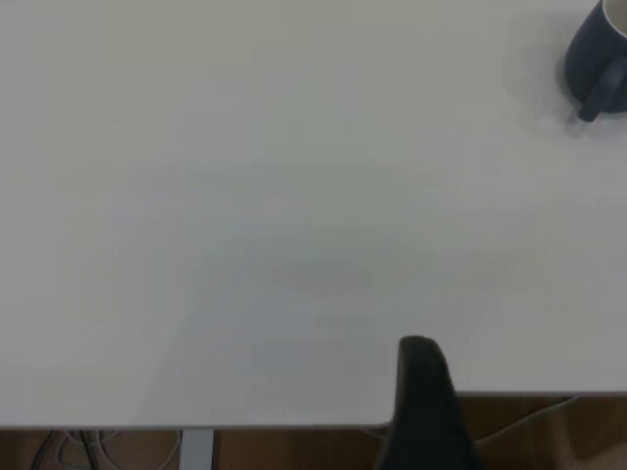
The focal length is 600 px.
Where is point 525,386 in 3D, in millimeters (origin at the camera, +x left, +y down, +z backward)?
(-159, 112, -470)

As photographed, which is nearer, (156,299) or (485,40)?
(156,299)

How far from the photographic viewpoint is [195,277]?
19.77 inches

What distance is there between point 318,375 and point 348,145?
215 mm

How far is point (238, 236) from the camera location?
1.700ft

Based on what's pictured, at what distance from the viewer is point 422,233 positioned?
20.52 inches

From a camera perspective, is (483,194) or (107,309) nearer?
(107,309)

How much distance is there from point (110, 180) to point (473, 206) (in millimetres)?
324

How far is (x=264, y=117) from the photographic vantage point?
0.567m

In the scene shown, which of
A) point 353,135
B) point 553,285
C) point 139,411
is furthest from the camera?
point 353,135

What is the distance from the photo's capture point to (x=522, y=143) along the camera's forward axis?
0.560 meters

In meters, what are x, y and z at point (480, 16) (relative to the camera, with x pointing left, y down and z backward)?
(-0.164, -0.232, -0.621)

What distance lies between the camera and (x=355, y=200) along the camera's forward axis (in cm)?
53.4

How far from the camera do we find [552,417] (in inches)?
50.97

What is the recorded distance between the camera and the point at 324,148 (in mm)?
555

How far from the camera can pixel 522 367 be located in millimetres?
476

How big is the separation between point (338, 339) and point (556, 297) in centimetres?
18.5

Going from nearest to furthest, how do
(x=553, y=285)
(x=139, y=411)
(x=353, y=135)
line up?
(x=139, y=411)
(x=553, y=285)
(x=353, y=135)

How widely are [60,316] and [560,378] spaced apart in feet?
1.312

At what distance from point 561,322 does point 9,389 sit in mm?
437

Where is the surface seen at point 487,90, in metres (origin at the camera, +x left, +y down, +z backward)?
(-0.161, -0.147, -0.583)

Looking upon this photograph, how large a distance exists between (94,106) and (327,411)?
1.166 feet

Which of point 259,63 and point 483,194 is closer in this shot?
point 483,194
